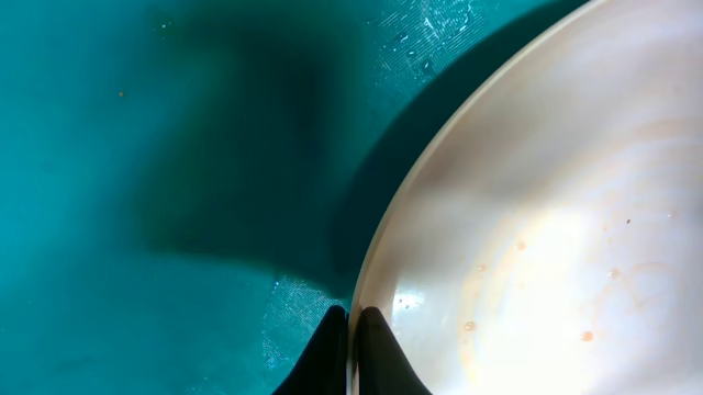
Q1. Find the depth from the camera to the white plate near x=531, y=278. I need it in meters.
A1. 0.102

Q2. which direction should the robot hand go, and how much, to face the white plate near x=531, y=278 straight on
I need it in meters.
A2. right 0.052, then up 0.007

